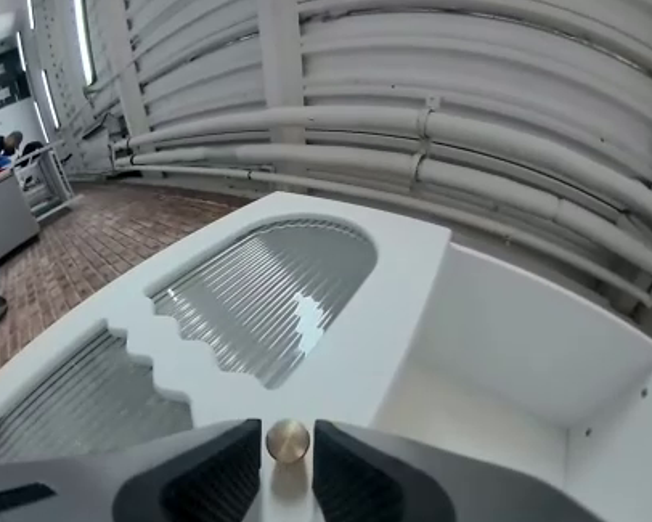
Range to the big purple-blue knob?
Not in frame

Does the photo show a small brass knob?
Yes

